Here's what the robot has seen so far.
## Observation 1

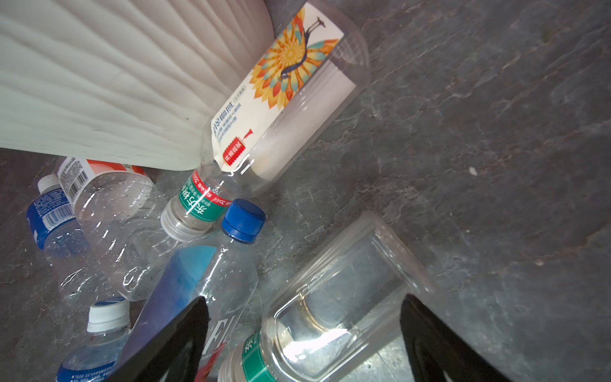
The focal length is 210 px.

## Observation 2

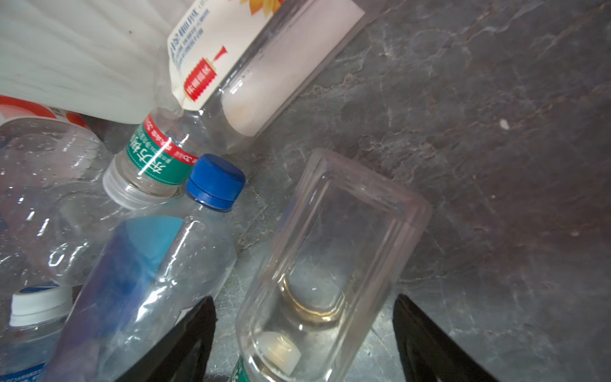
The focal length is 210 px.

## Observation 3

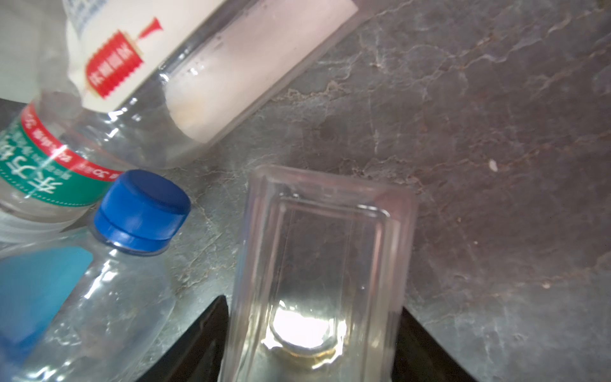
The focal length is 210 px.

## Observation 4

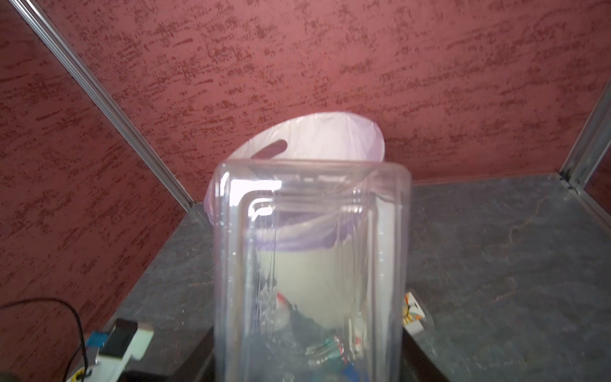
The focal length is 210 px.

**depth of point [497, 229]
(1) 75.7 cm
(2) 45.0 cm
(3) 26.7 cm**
(2)

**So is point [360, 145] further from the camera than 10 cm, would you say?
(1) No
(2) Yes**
(2)

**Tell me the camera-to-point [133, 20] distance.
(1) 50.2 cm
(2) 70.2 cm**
(1)

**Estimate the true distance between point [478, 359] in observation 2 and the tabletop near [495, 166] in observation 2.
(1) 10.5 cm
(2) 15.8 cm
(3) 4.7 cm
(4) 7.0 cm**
(1)

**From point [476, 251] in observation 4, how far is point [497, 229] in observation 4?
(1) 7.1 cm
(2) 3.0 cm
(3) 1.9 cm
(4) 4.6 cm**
(1)

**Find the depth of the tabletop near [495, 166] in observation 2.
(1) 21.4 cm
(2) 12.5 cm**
(2)

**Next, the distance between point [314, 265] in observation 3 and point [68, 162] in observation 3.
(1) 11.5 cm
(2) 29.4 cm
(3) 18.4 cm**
(1)

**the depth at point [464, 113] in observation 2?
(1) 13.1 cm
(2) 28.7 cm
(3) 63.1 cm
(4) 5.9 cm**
(1)

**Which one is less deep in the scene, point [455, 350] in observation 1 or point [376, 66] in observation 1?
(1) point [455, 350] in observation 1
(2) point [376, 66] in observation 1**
(1)

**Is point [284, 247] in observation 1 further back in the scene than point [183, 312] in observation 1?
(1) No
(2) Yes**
(2)

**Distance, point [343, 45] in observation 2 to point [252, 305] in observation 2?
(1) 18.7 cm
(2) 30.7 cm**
(1)

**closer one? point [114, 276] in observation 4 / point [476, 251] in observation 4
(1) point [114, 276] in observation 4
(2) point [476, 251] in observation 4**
(2)

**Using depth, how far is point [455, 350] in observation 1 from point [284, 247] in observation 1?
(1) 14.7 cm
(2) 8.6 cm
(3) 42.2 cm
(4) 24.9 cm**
(1)

